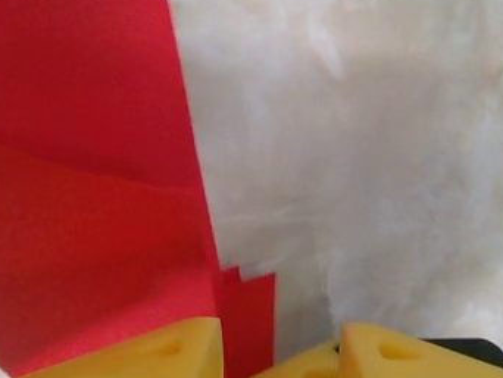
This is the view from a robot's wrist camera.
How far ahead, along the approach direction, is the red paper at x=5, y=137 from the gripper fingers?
2.0cm

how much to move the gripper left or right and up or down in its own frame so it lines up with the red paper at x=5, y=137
Left: 4.8cm / up: 2.8cm

